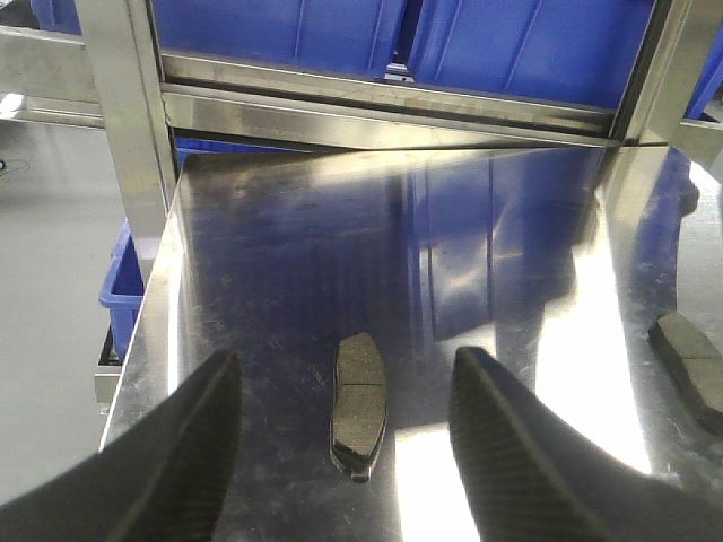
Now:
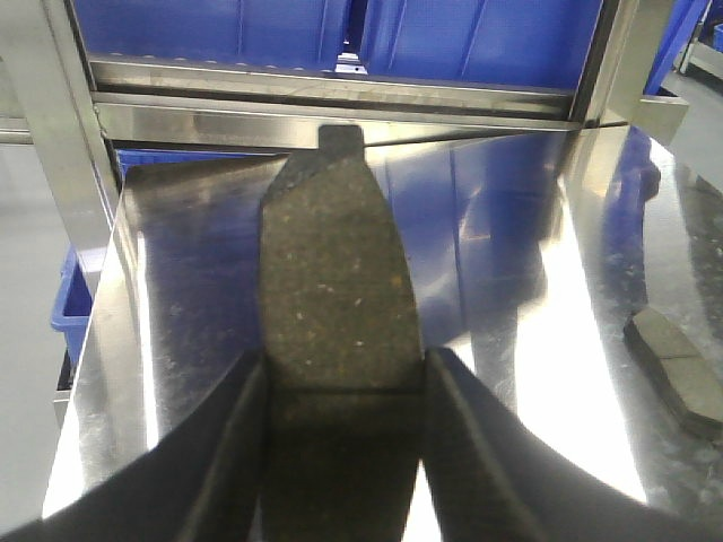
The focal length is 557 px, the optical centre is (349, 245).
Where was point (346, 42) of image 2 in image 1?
[395, 52]
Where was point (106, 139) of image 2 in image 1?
[169, 126]
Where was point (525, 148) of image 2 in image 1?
[564, 161]
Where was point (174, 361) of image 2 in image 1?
[223, 324]
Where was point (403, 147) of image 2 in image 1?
[444, 152]
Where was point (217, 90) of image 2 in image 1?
[273, 89]
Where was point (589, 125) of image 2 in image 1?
[628, 143]
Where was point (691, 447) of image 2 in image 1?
[707, 441]
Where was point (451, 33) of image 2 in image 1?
[498, 48]
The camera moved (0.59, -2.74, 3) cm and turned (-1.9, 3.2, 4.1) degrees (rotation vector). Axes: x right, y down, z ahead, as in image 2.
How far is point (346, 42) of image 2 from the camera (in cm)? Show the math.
In image 1: (395, 52)
Lens distortion: small
Corrected for the turn = (395, 52) rotated by (1.9, -3.2, -4.1) degrees = (349, 30)
Shift in y = 30 - 42 = -12 px
Pixels from centre = 30 - 245 = -215 px
Depth = (focal length * move down - pixels from centre * move ahead) / shift = (557 * (-2.74) - (-215) * 3) / (-12) = (-1526.18 - (-645)) / (-12) = -881.18 / (-12) = 73.4 cm
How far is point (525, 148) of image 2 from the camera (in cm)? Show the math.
In image 1: (564, 161)
Lens distortion: small
Corrected for the turn = (564, 161) rotated by (1.9, -3.2, -4.1) degrees = (523, 130)
Shift in y = 130 - 148 = -18 px
Pixels from centre = 130 - 245 = -115 px
Depth = (focal length * move down - pixels from centre * move ahead) / shift = (557 * (-2.74) - (-115) * 3) / (-18) = (-1526.18 - (-345)) / (-18) = -1181.18 / (-18) = 65.6 cm
